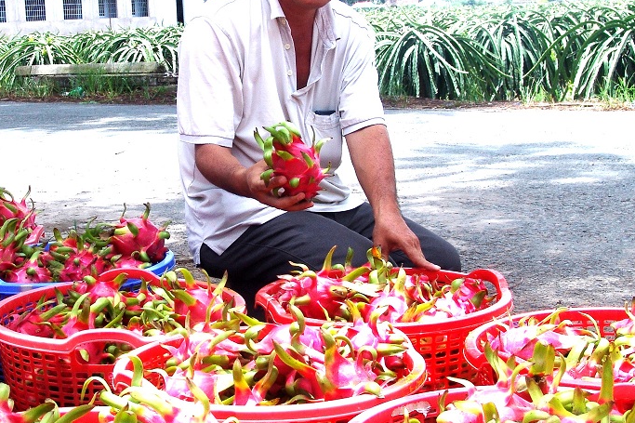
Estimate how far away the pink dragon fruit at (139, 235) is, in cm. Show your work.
Edges: (145, 203), (144, 267)
Physical size ≈ 20.8 cm
Apparent size = √((145 - 144)² + (267 - 203)²) = 64 px
Focal length ≈ 890 px
Distance = focal length · physical size / apparent size = 890 · 20.8 / 64 = 289.2 cm
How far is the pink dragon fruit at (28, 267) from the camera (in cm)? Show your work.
Edges: (5, 279), (51, 278)
Physical size ≈ 14.4 cm
Apparent size = √((51 - 5)² + (279 - 278)²) = 46 px
Distance = focal length · physical size / apparent size = 890 · 14.4 / 46 = 278.6 cm
